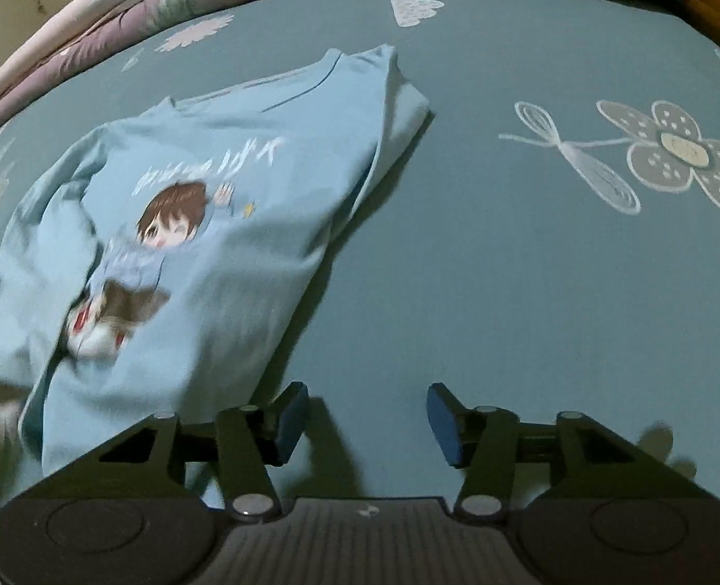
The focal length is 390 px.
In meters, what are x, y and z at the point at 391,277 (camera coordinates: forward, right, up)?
(0.197, 0.016, 0.008)

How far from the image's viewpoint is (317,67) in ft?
1.104

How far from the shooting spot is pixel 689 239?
17.7 centimetres

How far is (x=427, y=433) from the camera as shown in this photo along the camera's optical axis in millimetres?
155

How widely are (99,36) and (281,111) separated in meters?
0.784

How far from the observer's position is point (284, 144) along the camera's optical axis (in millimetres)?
256

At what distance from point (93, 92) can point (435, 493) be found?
2.573 ft

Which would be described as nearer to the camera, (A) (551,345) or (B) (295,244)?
(A) (551,345)

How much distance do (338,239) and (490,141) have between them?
0.423 feet

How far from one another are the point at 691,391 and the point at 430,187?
190mm

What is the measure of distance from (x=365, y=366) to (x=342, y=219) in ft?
0.275

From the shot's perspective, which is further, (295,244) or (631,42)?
(631,42)

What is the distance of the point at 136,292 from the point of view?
189 mm

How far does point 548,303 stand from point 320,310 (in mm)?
115

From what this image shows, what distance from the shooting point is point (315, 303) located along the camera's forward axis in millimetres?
197

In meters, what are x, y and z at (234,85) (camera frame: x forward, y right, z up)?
(0.356, -0.135, 0.221)

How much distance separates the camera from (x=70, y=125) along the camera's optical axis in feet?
1.465

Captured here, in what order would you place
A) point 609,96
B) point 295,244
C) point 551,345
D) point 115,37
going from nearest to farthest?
point 551,345, point 295,244, point 609,96, point 115,37

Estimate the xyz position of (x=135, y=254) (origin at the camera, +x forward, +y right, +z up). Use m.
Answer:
(0.212, -0.140, 0.025)

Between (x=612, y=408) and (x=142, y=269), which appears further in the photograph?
(x=142, y=269)

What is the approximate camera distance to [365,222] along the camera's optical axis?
0.220 meters

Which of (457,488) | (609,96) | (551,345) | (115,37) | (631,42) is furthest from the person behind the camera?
(115,37)

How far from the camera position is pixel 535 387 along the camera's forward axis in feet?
0.512
